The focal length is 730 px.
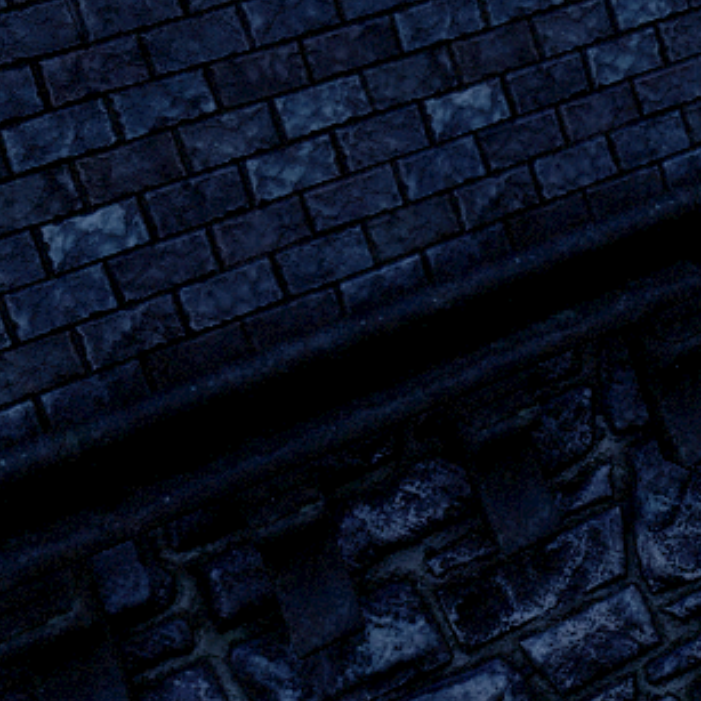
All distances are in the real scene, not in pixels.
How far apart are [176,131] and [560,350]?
182cm

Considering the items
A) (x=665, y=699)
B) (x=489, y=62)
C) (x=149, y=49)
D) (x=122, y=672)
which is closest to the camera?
(x=149, y=49)

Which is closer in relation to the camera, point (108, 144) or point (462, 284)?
point (108, 144)

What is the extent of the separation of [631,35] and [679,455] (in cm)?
202

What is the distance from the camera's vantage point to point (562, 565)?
381cm

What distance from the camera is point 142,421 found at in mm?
2703

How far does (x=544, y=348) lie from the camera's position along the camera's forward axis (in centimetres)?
313

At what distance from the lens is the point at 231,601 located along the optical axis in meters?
3.48

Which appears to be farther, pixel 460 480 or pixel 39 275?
pixel 460 480

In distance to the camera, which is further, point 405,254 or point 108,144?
point 405,254

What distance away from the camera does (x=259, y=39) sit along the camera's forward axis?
103 inches

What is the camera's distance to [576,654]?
390 cm

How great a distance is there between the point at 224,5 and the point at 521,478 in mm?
2453

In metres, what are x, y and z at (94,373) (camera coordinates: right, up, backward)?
(-0.92, -0.06, -2.70)

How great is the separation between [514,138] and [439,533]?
188 cm

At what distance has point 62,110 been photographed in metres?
2.52

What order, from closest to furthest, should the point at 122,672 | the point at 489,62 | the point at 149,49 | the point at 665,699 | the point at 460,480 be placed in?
the point at 149,49 < the point at 489,62 < the point at 122,672 < the point at 460,480 < the point at 665,699

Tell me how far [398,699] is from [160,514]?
5.21 ft

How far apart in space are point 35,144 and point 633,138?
2381 millimetres

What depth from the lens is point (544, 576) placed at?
3793mm

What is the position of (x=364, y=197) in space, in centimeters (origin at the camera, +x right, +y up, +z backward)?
(5, 61, -279)

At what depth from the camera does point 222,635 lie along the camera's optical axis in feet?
11.5

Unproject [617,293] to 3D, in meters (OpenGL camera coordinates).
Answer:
(1.18, 0.27, -3.20)
